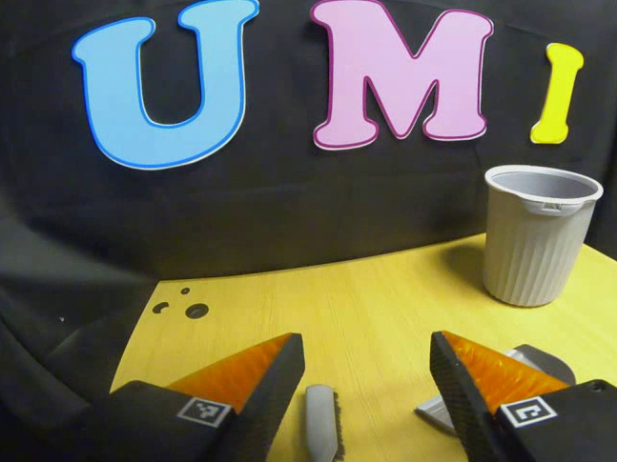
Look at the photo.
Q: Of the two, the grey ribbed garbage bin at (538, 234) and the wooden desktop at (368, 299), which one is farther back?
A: The more distant is the wooden desktop.
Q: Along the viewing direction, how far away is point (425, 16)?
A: Maybe 352 millimetres.
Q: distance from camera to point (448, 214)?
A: Roughly 593 millimetres.
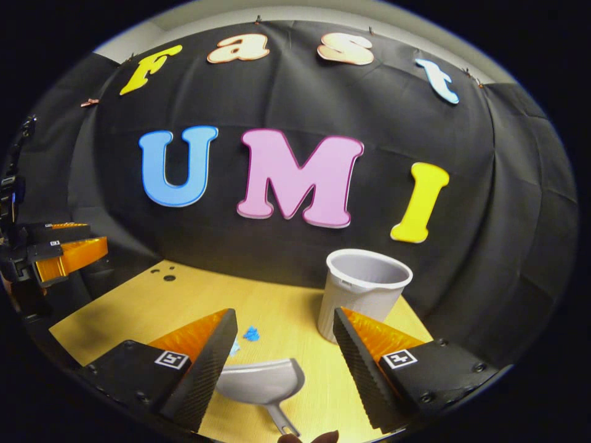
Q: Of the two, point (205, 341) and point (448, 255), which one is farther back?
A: The more distant is point (448, 255).
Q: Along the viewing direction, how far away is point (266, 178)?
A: Maybe 481 millimetres.
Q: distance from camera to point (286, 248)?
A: Roughly 575 millimetres.
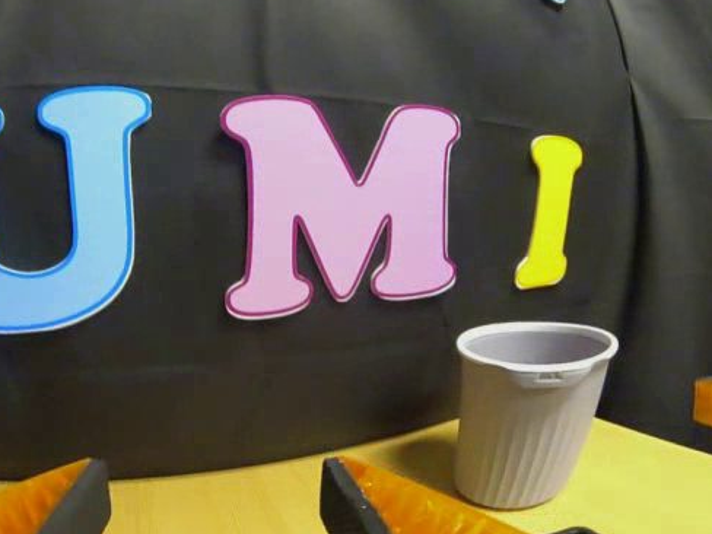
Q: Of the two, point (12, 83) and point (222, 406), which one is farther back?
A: The more distant is point (222, 406).
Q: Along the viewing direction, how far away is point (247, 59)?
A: Maybe 486 millimetres.
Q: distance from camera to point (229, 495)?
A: Roughly 587 millimetres.
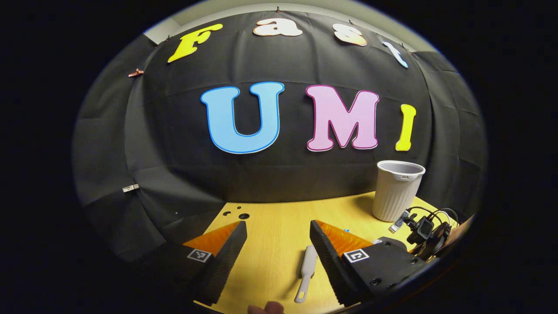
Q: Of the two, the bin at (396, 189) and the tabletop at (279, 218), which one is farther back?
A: The more distant is the tabletop.
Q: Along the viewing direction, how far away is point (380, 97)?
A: Maybe 445 millimetres.
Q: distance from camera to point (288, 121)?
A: Roughly 499 millimetres.
